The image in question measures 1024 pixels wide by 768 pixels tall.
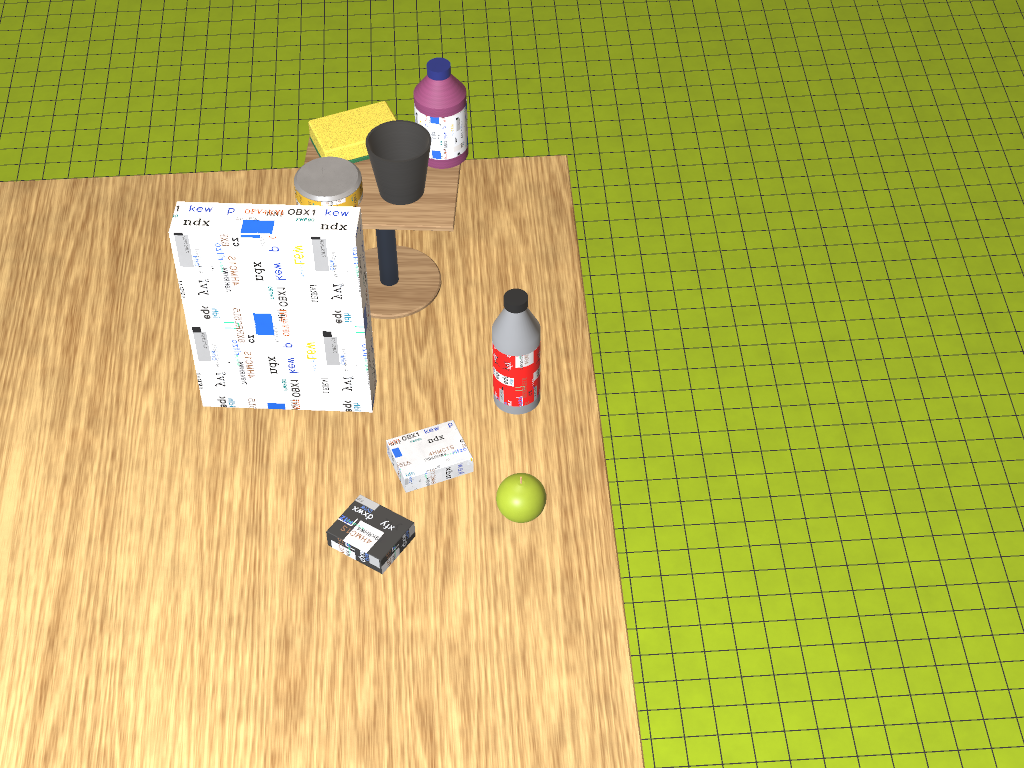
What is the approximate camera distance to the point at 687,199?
355.7 centimetres

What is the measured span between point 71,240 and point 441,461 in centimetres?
68.6

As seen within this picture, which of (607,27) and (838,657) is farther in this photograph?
(607,27)

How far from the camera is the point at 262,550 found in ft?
7.201

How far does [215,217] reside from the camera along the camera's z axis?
2149 millimetres

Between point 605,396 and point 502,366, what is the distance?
94.0cm

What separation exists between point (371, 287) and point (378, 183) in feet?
0.729

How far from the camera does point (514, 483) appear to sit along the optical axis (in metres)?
2.190

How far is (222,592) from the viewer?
7.064ft

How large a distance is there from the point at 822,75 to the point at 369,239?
1570 mm

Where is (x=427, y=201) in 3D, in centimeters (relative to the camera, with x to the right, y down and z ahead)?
(-10.7, -23.0, 232.2)

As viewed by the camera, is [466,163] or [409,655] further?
[466,163]

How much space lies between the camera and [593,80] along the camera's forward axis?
3.813m

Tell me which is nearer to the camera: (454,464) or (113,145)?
(454,464)

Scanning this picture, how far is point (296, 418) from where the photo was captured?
2339mm

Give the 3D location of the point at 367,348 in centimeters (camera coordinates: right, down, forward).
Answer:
(-17.8, -4.4, 227.1)

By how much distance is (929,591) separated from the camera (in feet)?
9.556

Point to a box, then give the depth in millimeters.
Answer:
(371,534), 2174 millimeters
